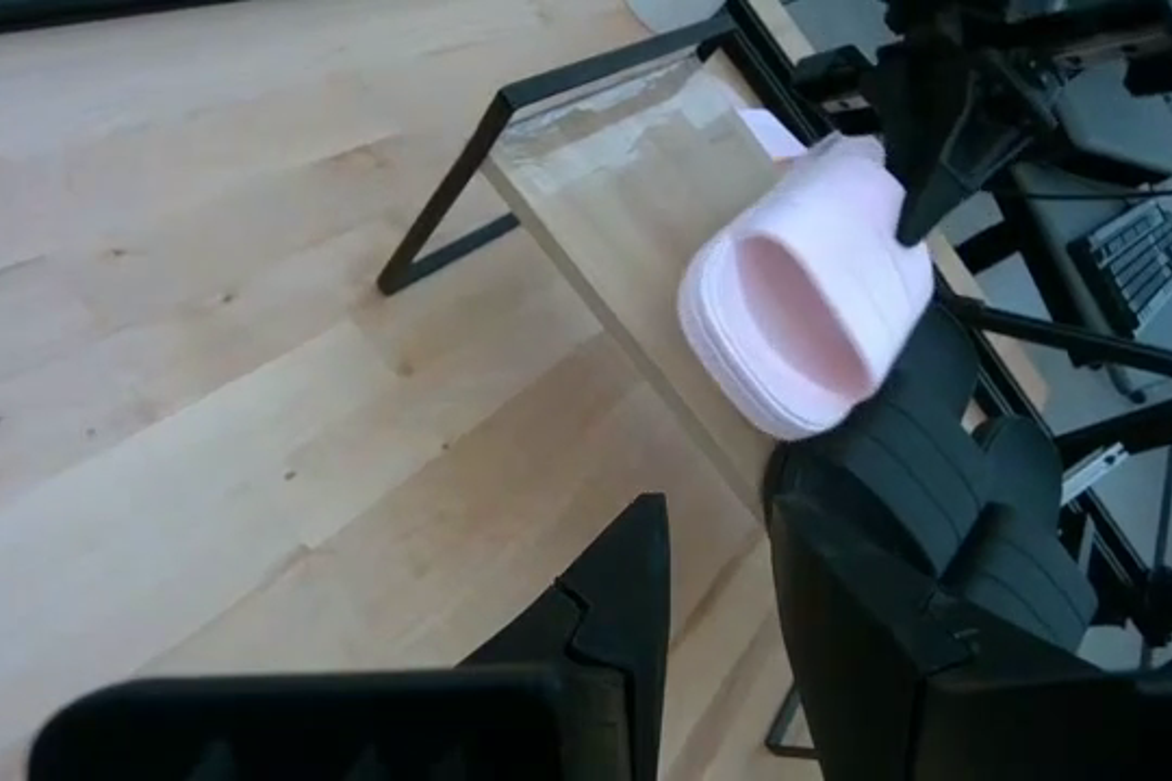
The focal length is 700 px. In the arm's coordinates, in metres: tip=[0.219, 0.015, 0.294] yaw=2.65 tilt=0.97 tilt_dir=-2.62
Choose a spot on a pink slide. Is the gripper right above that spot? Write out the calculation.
Pink slide: pixel (804, 289)
Spot straight below the gripper: (288, 649)
Error right in the image ≈ 0.134 m
Error up in the image ≈ 0.140 m
Image right, in the arm's axes = (cos(yaw), sin(yaw)) = (cos(2.65), sin(2.65)) = (-0.882, 0.472)
Image up, in the arm's axes = (-sin(yaw), cos(yaw)) = (-0.472, -0.882)
Move = error right × image right + error up × image up = 0.134 × (-0.882, 0.472) + 0.140 × (-0.472, -0.882) = (-0.184, -0.060) m
New position = tip + move = (0.219, 0.015) + (-0.184, -0.060) = (0.035, -0.045) m
Distance to move = √((-0.184)² + (-0.060)²) = 0.194 m
Lined up (within 0.02 m)? 0.194 ≥ 0.02, so no
